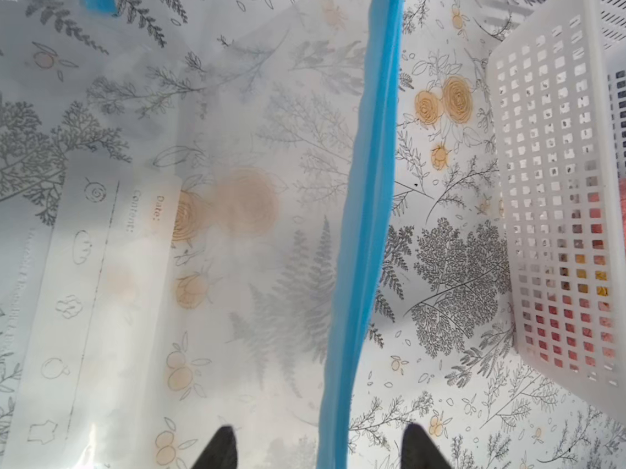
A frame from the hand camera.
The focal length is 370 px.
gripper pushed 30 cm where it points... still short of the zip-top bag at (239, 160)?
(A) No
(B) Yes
(A)
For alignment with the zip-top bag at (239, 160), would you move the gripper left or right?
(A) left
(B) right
(A)
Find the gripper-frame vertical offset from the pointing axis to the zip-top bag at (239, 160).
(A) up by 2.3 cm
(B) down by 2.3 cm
(A)
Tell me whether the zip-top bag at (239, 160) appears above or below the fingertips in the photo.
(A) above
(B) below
(A)
